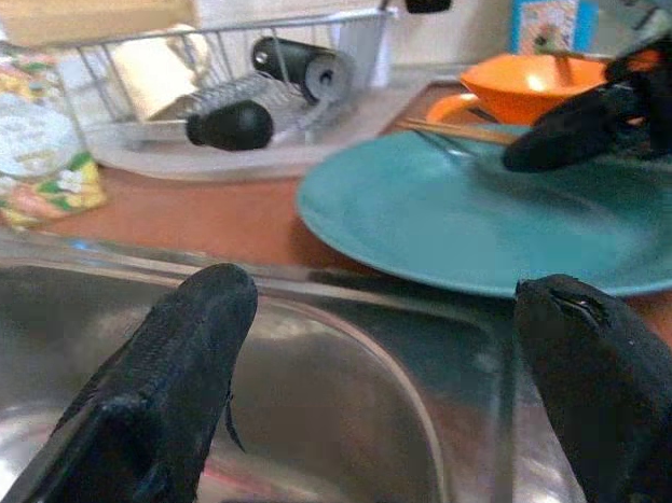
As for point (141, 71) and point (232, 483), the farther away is point (141, 71).
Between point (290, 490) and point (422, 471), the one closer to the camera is point (422, 471).
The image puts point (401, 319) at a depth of two hundred one millimetres.
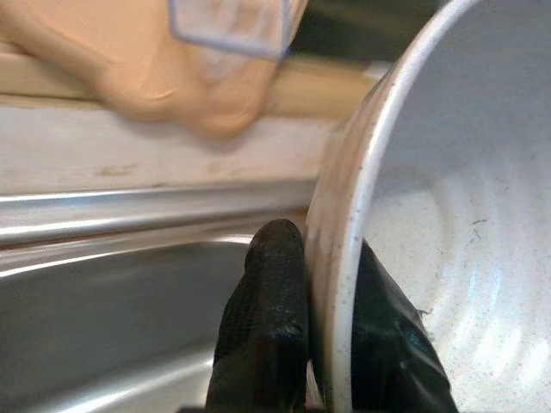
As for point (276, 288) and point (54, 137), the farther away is point (54, 137).
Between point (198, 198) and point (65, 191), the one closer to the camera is point (65, 191).
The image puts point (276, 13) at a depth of three hundred thirty-nine millimetres.
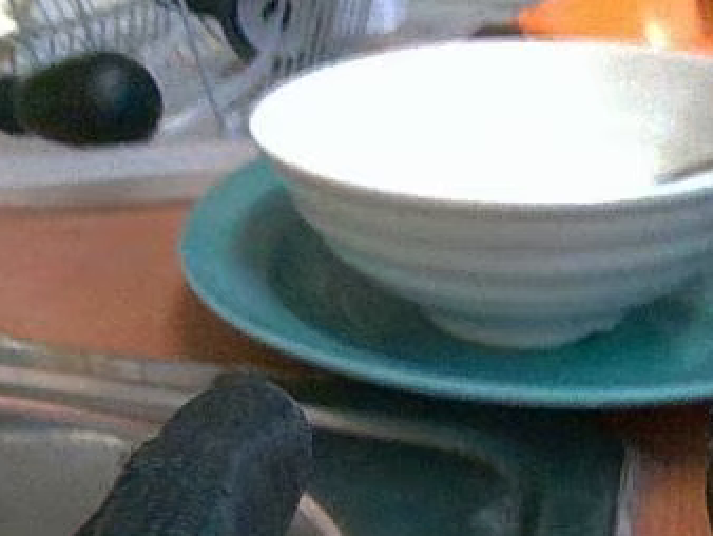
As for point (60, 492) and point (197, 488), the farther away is point (60, 492).
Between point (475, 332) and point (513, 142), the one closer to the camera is point (475, 332).
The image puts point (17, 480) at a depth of two hundred sixty-six millimetres.
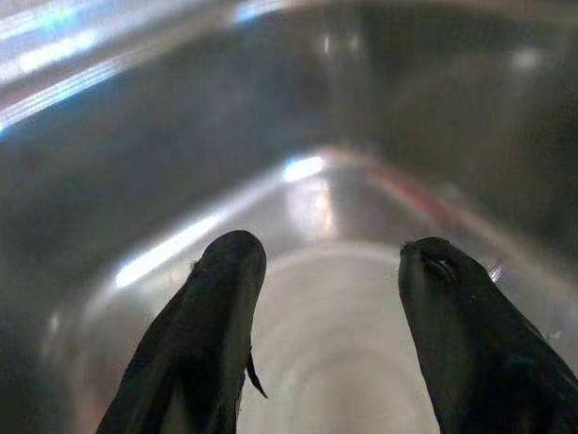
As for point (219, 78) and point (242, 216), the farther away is point (242, 216).
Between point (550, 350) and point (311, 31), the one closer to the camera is point (550, 350).
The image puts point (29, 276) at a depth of two hundred fifty-four millimetres.
